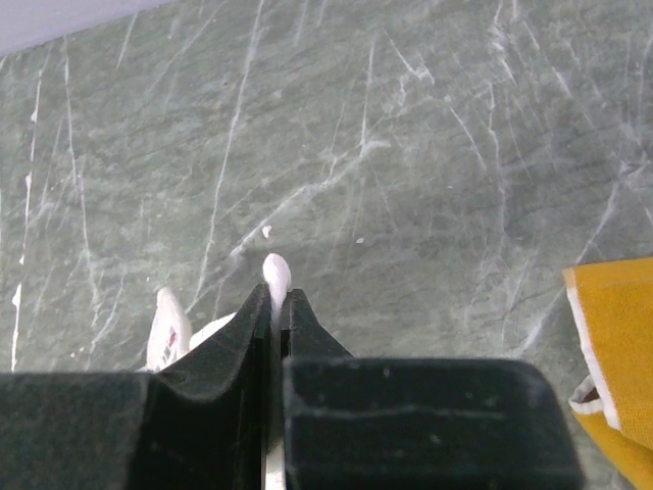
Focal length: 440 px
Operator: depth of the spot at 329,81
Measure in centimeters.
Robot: 36.8
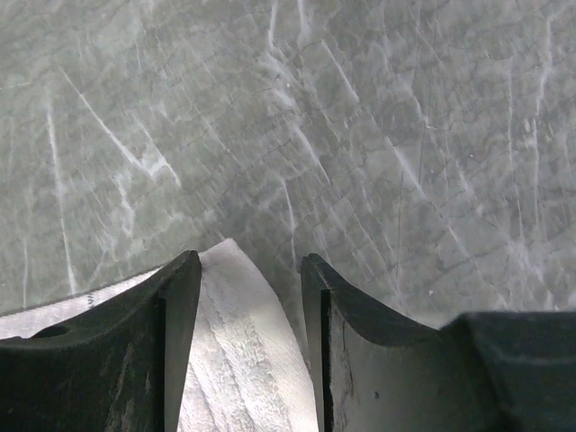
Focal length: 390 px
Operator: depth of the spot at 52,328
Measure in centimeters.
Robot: 7.6
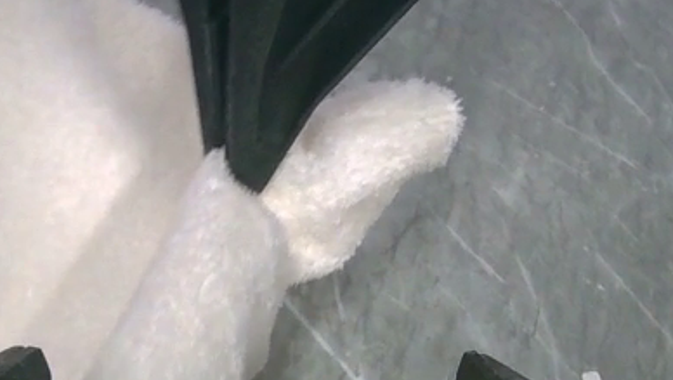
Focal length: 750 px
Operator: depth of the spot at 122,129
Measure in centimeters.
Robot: 23.5
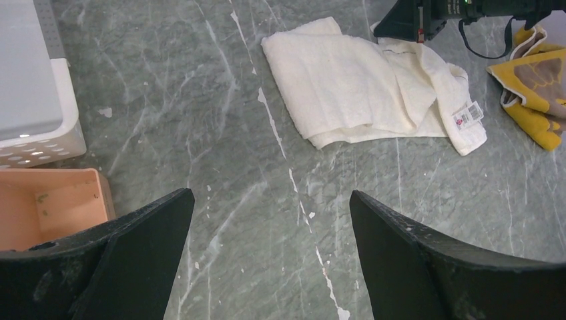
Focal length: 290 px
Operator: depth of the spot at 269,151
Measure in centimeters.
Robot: 35.8
